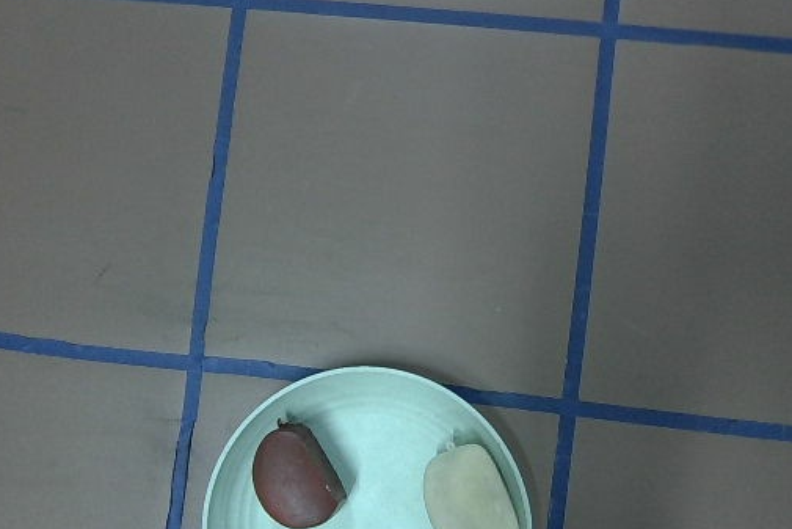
Operator: How far should the jaws open to grab the brown bun? [mm] Reply in plain English.
Robot: The estimated width of the brown bun is 47 mm.
Operator: Checking: how far is the brown bun from my camera right now? [mm] Reply in plain English.
Robot: In camera coordinates, the brown bun has a depth of 430 mm.
